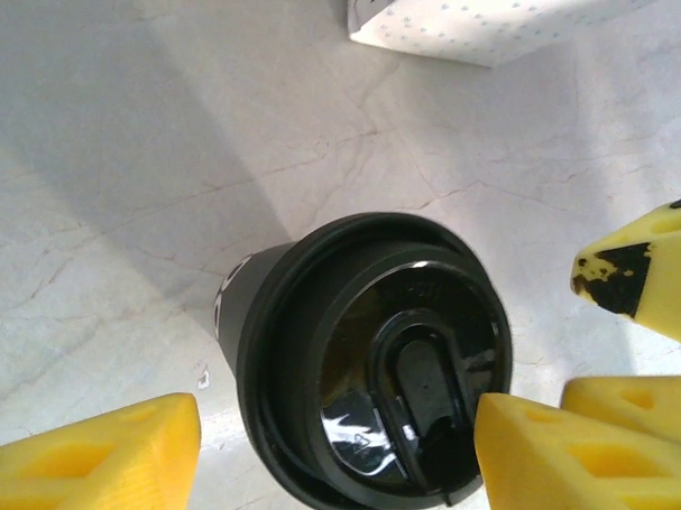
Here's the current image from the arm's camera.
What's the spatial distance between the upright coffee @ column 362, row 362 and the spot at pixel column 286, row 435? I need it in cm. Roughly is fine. 3 centimeters
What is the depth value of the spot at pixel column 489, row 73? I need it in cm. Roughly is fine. 29 centimeters
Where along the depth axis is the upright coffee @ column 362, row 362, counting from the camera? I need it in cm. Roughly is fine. 11 centimeters
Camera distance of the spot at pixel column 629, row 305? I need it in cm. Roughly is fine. 14 centimeters
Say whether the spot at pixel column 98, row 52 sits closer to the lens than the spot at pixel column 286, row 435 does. no
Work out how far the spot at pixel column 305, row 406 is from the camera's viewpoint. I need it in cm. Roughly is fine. 10 centimeters
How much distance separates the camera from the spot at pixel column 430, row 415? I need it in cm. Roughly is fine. 12 centimeters
